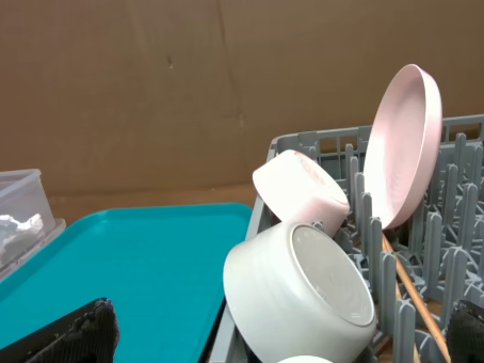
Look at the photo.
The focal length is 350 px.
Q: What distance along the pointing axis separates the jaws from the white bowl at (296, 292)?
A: 8.5 cm.
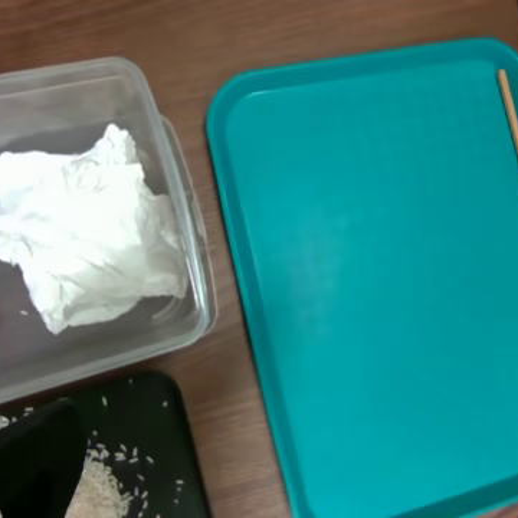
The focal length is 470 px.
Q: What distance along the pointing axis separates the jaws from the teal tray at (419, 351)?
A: 26.7 cm.
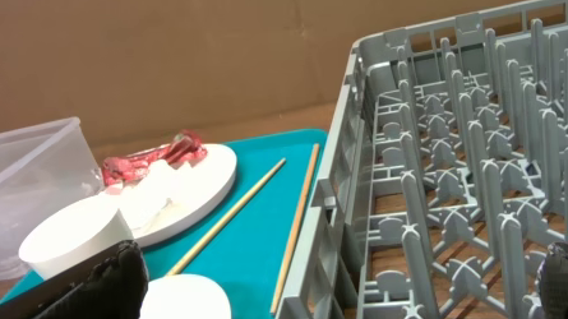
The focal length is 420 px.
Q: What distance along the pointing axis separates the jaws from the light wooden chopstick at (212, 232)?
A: 25.6 cm.
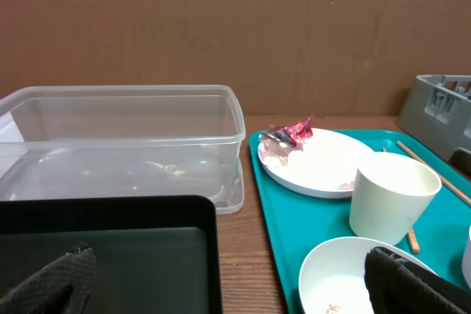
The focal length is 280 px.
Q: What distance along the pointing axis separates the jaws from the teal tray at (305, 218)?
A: 20.7 cm.
